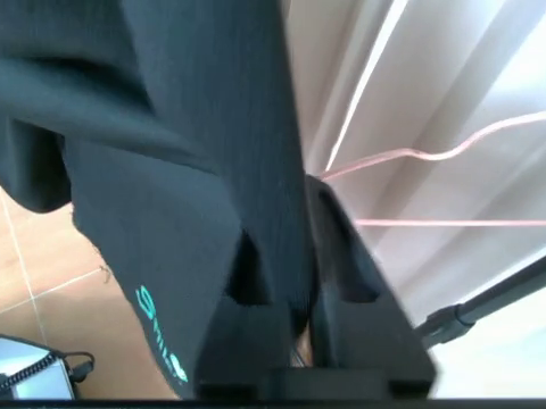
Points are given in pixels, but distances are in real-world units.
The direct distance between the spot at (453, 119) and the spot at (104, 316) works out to 1090 millimetres.
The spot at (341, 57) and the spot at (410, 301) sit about 604 millimetres from each other.
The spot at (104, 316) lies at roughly 1120 millimetres from the camera.
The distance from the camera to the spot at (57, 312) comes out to 1102 millimetres.
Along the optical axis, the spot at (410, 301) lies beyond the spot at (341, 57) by 119 millimetres.
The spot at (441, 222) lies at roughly 727 millimetres from the camera.
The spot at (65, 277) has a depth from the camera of 1163 millimetres.
